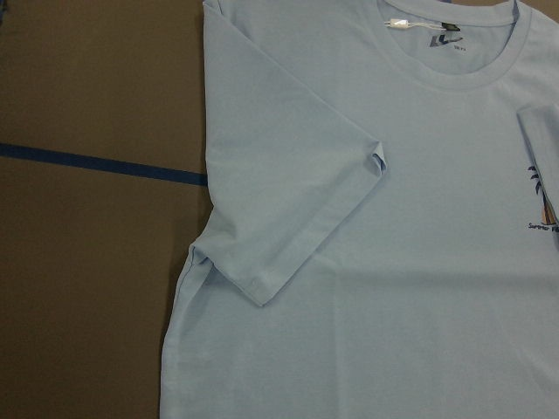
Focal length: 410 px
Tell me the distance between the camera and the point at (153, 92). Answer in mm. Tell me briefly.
Roughly 339mm.

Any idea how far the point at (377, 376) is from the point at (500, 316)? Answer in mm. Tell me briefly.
Looks like 130mm.

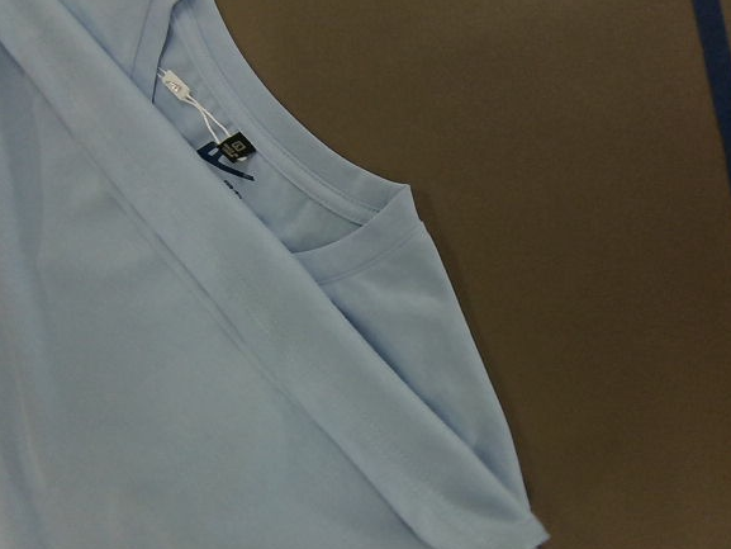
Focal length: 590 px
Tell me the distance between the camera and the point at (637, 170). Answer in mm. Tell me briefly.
Roughly 248mm.

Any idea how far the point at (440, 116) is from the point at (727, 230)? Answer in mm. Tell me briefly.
Looks like 130mm.

